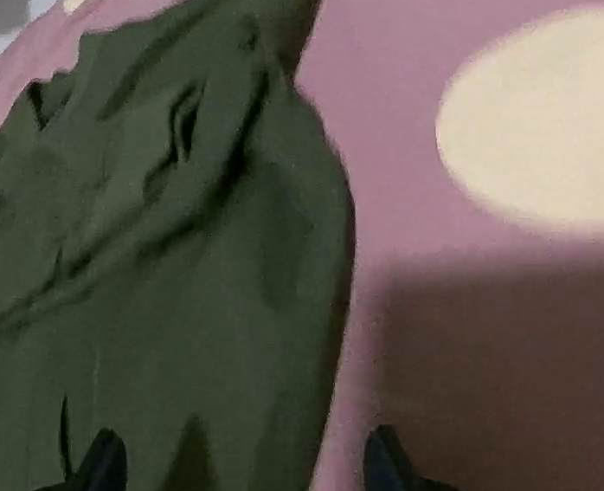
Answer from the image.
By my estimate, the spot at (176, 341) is 7.1 inches from the camera.
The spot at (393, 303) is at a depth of 6.1 inches.
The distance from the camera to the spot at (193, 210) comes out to 8.3 inches.
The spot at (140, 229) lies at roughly 8.7 inches from the camera.
